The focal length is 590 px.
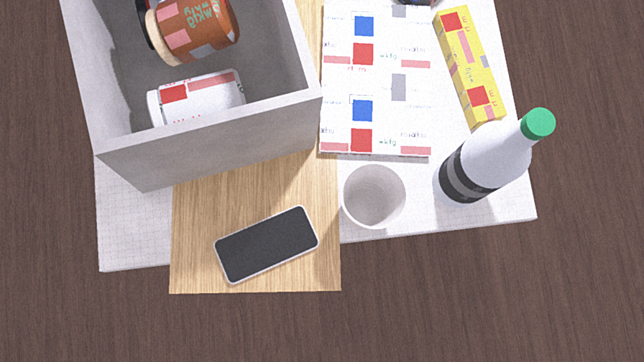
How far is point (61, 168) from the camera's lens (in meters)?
1.661

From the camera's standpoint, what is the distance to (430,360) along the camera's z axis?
1609mm

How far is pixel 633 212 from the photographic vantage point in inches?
68.19

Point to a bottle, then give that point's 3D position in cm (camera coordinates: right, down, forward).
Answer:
(490, 159), at (19.3, -2.5, 67.3)

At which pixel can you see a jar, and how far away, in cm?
(191, 29), 74.7 cm

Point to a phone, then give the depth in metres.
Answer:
(266, 244), 0.838 metres

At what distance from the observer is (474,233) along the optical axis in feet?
5.549

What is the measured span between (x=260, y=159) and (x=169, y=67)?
203mm

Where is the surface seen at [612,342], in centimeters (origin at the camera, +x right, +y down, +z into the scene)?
(81.4, 45.5, 164.8)

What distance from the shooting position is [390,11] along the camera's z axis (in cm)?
91.8

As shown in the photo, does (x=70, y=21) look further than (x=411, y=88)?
No

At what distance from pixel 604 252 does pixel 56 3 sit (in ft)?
5.839

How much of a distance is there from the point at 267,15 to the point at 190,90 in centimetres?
20.1

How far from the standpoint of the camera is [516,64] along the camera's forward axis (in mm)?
1811

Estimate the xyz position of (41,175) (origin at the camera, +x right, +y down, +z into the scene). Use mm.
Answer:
(-790, -15, 1654)

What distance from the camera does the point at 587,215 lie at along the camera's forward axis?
172.2 cm

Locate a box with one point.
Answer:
(468, 66)

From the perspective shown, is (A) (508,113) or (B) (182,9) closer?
(B) (182,9)

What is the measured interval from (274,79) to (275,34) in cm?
6.8

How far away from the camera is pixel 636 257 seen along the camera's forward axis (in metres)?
1.704
